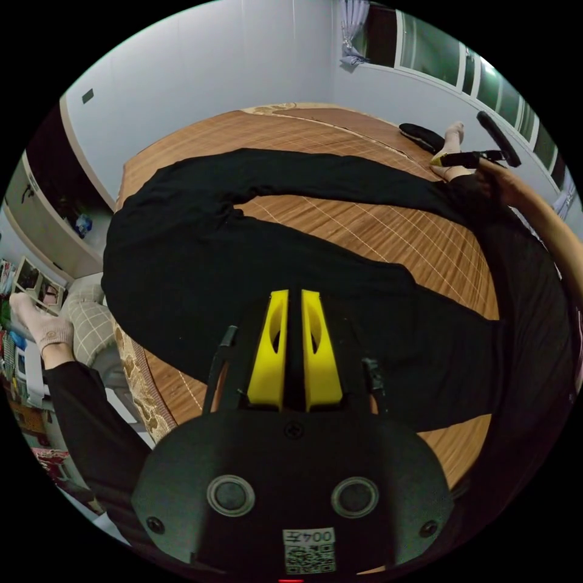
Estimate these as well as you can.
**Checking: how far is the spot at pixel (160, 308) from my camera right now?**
21 cm.

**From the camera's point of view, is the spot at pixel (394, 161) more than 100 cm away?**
No.

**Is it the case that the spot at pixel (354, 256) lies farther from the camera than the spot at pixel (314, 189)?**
No.

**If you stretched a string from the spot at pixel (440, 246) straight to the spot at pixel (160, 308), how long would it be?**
53 cm.

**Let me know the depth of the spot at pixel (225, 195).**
30 cm.

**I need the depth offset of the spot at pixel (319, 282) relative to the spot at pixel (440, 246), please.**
-5 cm.

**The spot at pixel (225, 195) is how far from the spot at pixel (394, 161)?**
58 cm.

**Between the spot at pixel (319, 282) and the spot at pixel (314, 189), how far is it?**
23 cm.

